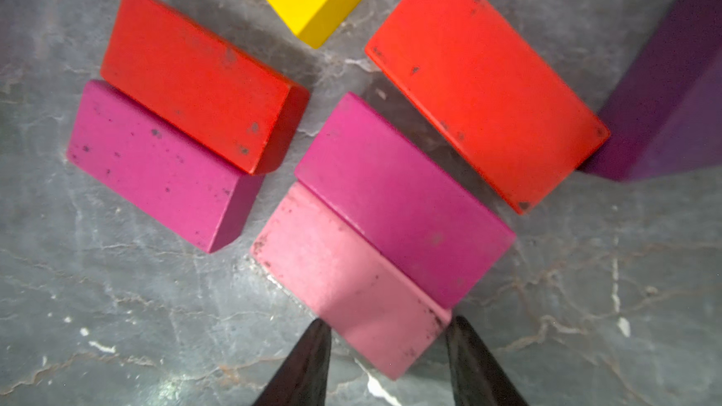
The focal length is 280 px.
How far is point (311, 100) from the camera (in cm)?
9.4
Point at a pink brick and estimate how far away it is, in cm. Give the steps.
Location: (194, 192)
Edge pixels: (135, 204), (179, 131)
Size in the image = sqrt((179 - 135)**2 + (204 - 131)**2) = 85 px
Actual size ~ 2.9 cm
Distance from the camera = focal length * actual size / size in the image = 280 * 2.9 / 85 = 9.6 cm
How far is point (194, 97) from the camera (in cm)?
8.5
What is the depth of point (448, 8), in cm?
7.1
